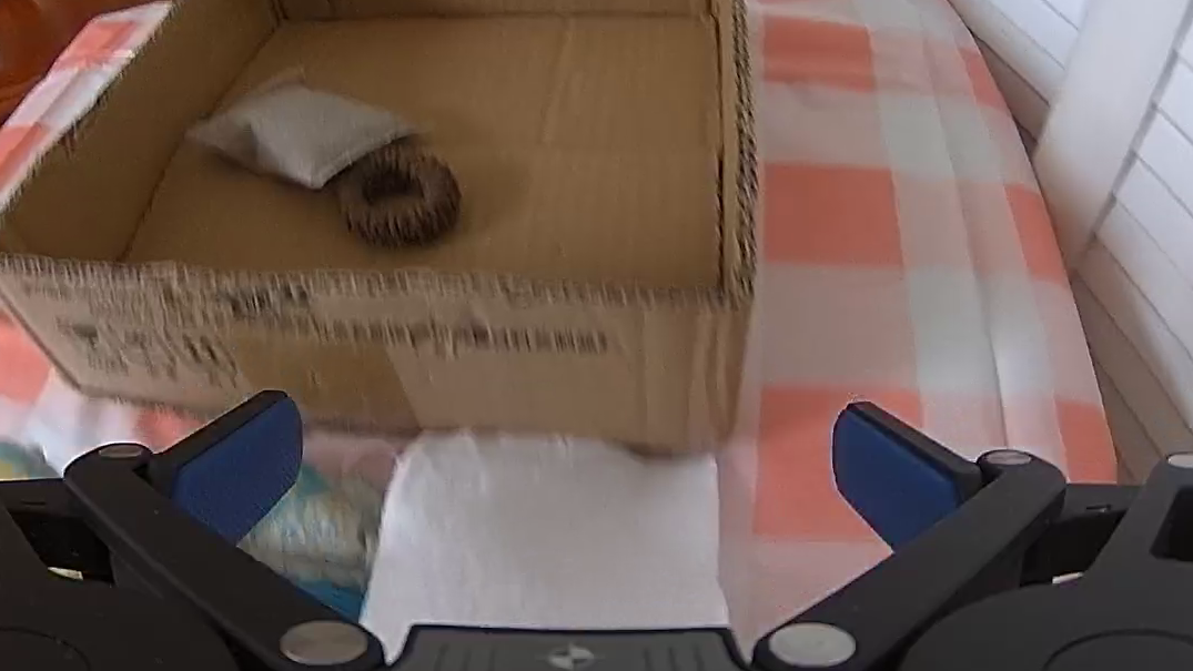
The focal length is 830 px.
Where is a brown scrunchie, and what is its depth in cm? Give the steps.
Position in the image: (397, 195)
Opposite edges: (346, 224), (450, 172)
Size in the image = √((450 - 346)² + (224 - 172)²) = 116 px
Real size ≈ 4.4 cm
Distance from the camera = focal length × real size / size in the image = 830 × 4.4 / 116 = 31.5 cm
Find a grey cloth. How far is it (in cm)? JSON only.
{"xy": [305, 135], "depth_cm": 31.5}
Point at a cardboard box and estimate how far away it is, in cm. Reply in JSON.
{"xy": [564, 54], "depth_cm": 39.5}
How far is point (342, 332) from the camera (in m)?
0.219
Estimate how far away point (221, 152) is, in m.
0.331
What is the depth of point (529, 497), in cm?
22.8
